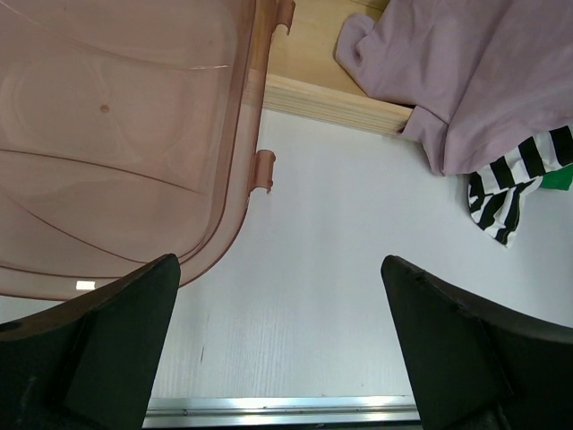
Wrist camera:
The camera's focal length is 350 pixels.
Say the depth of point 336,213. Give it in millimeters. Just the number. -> 446
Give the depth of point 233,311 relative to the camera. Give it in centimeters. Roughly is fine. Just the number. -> 38
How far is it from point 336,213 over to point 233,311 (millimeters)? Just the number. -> 175
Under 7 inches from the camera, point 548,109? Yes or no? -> no
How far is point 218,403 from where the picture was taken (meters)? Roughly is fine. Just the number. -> 0.35
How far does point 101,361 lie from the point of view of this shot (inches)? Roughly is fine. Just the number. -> 3
